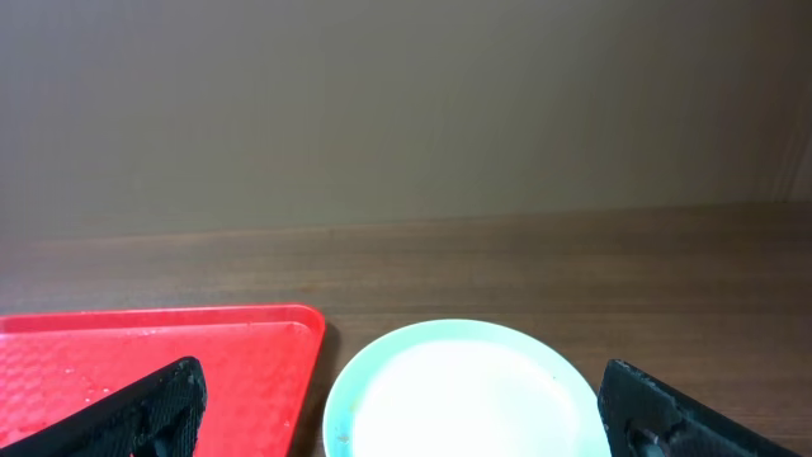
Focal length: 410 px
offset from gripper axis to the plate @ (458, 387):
1.7 inches right; 6.7 inches down
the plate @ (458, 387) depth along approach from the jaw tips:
6.4 inches
